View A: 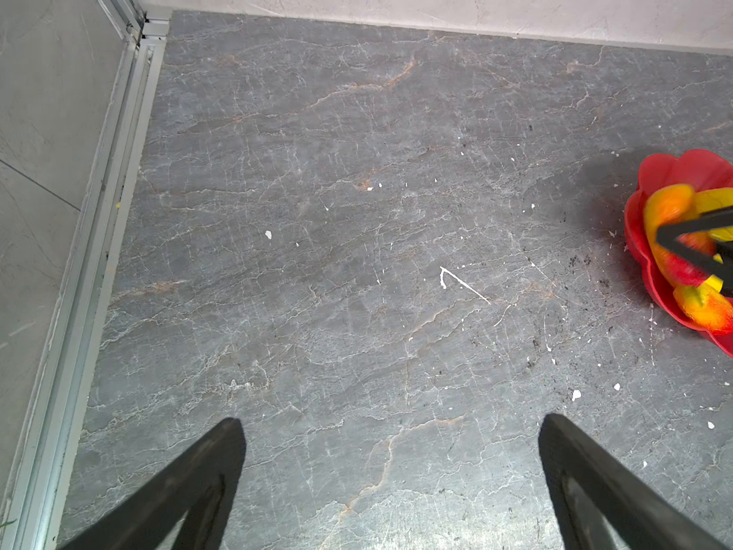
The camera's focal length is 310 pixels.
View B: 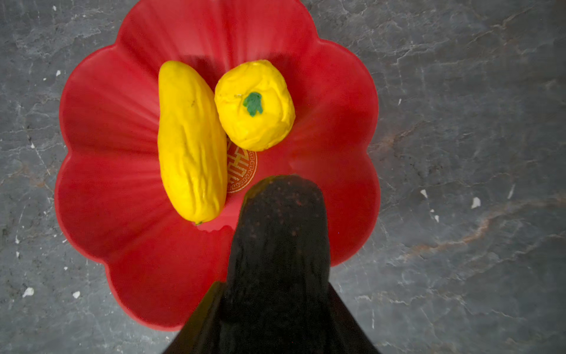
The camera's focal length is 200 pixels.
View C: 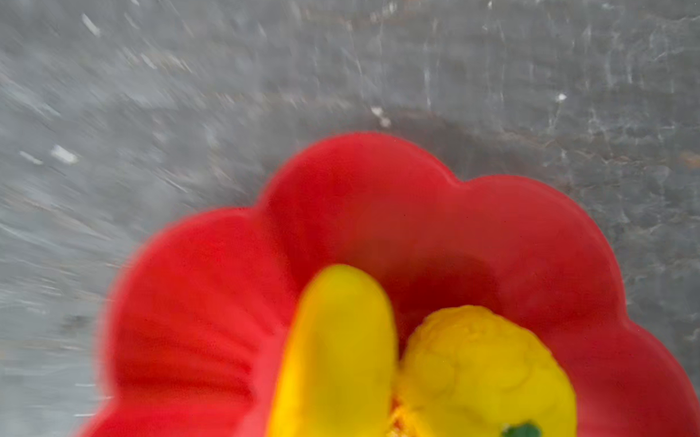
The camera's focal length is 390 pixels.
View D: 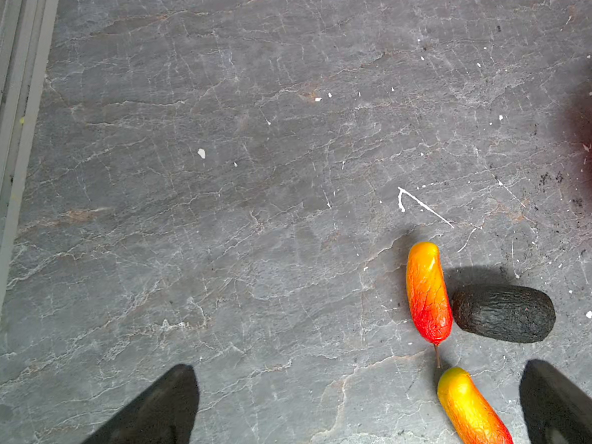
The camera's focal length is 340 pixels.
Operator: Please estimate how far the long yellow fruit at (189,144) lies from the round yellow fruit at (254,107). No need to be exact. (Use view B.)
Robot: 2 inches
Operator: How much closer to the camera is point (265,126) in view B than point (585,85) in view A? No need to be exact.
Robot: 12 inches
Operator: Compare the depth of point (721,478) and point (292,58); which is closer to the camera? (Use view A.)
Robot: Point (721,478)
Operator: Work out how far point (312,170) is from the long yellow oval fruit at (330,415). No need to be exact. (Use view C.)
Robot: 3 inches
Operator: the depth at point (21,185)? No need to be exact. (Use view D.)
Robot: 14 inches
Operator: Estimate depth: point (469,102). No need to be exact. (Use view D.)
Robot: 14 inches
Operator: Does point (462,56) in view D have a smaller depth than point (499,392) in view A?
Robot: No
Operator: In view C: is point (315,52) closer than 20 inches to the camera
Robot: Yes
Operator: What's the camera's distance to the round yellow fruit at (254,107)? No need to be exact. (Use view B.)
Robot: 5 inches
